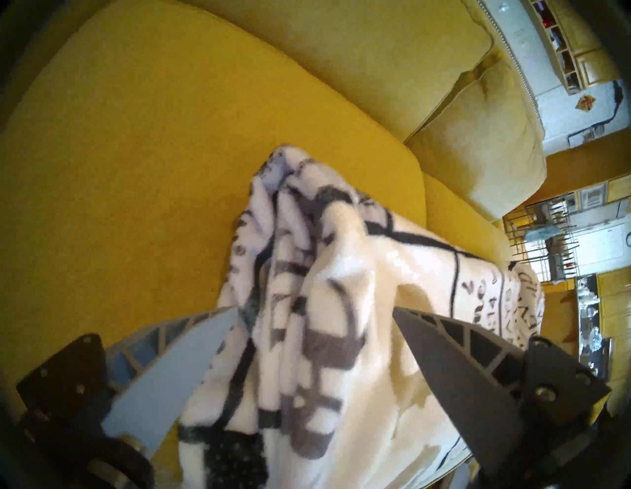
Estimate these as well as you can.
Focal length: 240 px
Compared with the spot at (99,240), is the spot at (409,15) closer to the camera?
no

From the camera's point of view, is the spot at (187,218) more than 9 in away?
no

From where this photo was taken, how far away is the spot at (354,403)? In inches, please. Roughly is fine.
6

